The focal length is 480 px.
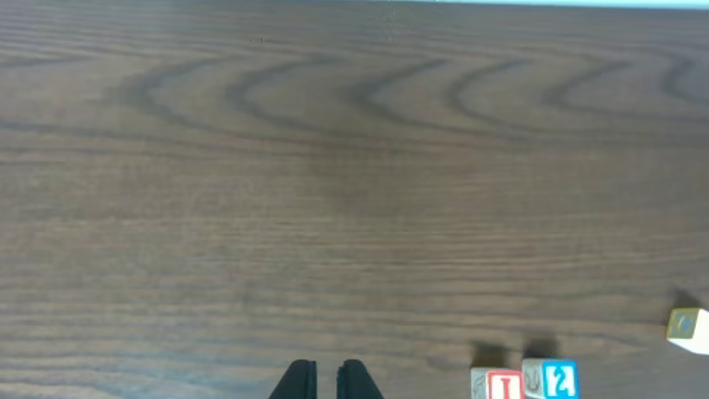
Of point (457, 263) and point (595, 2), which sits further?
point (595, 2)

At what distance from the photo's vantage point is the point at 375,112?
444 mm

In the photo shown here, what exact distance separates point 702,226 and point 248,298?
43.7cm

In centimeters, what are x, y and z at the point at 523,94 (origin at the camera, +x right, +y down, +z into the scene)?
(16.4, -10.2, 48.0)

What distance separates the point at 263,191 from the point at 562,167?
0.930 feet

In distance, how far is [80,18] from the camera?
41.3cm

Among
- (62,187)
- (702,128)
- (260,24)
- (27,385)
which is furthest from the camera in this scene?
(702,128)

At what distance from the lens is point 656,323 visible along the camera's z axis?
444mm

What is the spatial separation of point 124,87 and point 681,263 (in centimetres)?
53.7

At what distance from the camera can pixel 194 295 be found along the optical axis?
372 mm

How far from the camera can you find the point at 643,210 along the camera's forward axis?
472 millimetres

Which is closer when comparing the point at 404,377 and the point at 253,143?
the point at 404,377

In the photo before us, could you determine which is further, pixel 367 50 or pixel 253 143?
pixel 367 50

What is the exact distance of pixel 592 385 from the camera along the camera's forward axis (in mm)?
418

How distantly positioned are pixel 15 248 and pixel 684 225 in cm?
59.7

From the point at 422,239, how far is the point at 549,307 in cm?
12.8

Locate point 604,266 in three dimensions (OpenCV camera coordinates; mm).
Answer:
(228, 62, 449)

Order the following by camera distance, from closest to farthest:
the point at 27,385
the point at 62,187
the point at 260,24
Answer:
1. the point at 27,385
2. the point at 62,187
3. the point at 260,24

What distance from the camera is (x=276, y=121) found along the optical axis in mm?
424

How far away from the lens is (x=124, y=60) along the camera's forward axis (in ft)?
1.346

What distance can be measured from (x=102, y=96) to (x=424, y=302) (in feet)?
1.079

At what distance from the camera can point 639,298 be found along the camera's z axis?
44.8cm

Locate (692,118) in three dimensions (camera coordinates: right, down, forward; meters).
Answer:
(0.345, -0.083, 0.511)
